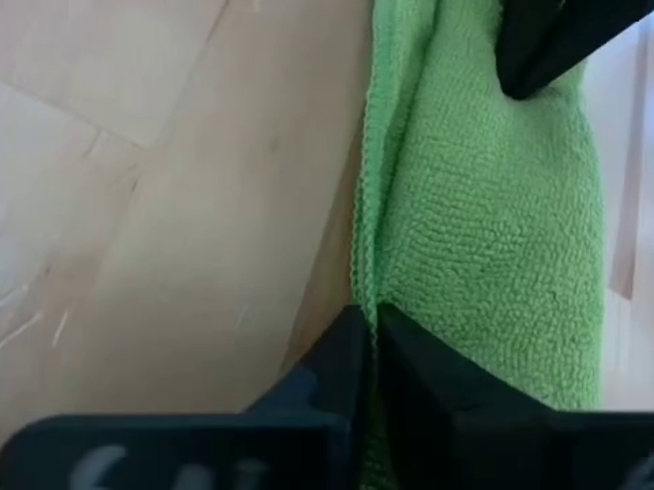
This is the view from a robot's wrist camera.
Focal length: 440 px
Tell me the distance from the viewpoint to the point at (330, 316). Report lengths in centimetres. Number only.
9.2

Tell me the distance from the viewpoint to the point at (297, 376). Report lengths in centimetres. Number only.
6.9

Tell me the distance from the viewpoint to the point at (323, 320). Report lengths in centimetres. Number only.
9.1

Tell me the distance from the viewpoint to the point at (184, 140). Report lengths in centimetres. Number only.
8.4

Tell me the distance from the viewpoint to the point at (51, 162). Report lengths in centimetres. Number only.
7.3

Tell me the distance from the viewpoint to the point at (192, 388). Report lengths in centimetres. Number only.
7.8

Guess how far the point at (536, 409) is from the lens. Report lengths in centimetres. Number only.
5.8

